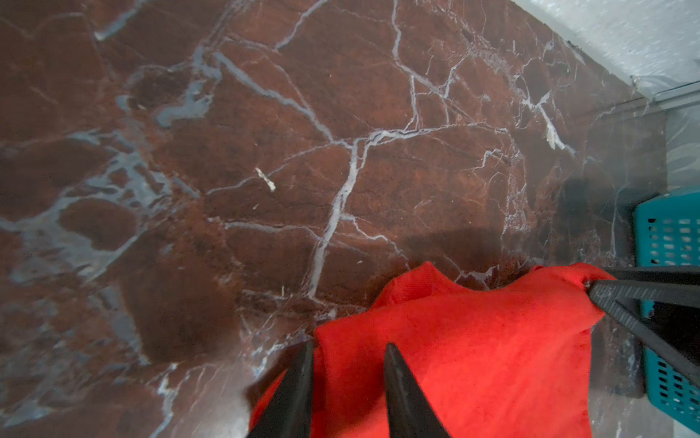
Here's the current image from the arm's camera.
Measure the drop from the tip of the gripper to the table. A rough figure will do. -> To bring its tips level with the table, the hand must descend 34 mm.
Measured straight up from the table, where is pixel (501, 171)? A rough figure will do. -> Measured up from the table, pixel (501, 171) is at 0 mm.
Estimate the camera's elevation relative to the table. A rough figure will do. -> The lens's height over the table is 118 mm.
